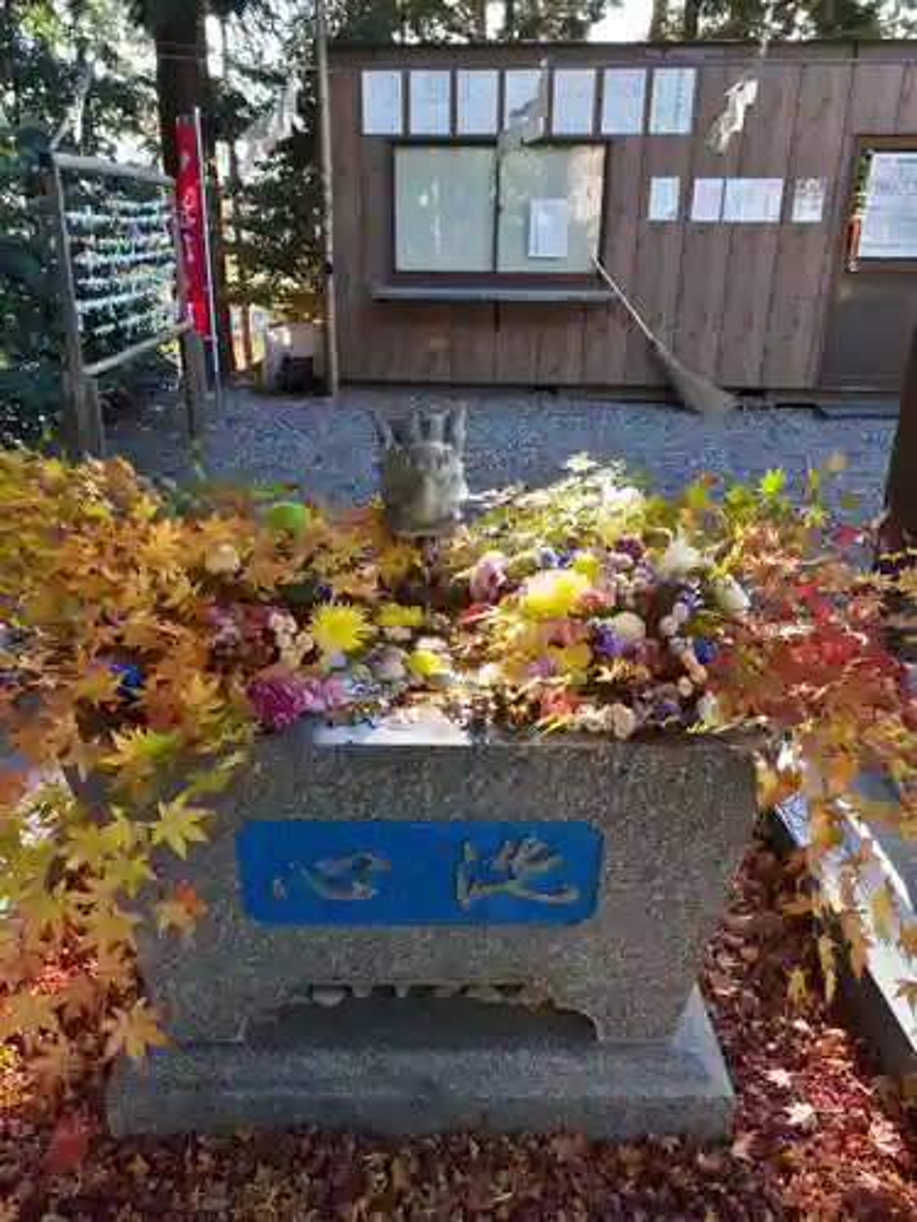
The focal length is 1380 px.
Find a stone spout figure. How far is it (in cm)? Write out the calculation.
Position in the image: (421, 472)
Edges: (419, 536), (426, 414)
Size in the image = sqrt((426 - 419)^2 + (536 - 414)^2) = 122 px
Actual size ≈ 22.0 cm
Depth = focal length * actual size / size in the image = 1380 * 22.0 / 122 = 248.9 cm
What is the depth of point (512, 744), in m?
2.31
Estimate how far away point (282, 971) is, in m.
2.46
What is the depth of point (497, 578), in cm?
253.1
